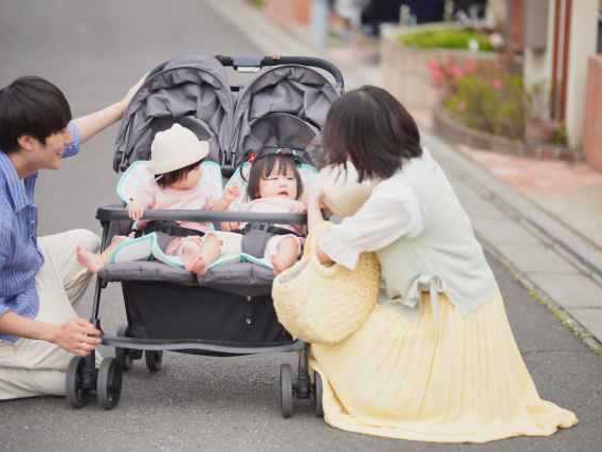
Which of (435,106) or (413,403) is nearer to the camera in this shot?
(413,403)

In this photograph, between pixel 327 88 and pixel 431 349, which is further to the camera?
pixel 327 88

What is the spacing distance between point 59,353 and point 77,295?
46cm

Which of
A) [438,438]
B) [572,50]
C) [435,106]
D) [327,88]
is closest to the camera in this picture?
[438,438]

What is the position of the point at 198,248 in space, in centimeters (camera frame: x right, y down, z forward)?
(-43, 9, 298)

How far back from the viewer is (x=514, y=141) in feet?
25.2

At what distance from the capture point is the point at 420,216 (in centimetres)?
277

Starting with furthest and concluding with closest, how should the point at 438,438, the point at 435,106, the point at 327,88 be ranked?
the point at 435,106
the point at 327,88
the point at 438,438

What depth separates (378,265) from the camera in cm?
299

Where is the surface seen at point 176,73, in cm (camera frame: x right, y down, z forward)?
(-69, -84, 394)

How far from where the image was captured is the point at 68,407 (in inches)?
124

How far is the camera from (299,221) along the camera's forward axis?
9.81ft

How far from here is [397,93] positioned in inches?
397

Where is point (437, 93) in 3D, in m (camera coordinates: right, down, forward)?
(1.83, -1.77, 9.61)

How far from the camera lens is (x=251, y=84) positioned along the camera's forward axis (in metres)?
3.92

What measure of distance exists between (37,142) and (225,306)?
3.41ft

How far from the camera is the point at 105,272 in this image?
289 cm

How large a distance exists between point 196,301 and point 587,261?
308 centimetres

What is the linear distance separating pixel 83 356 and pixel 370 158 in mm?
1495

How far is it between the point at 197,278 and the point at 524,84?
6.05 meters

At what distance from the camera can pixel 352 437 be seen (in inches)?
114

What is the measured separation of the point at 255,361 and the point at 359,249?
4.14 ft

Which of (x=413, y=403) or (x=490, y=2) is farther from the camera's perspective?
(x=490, y=2)
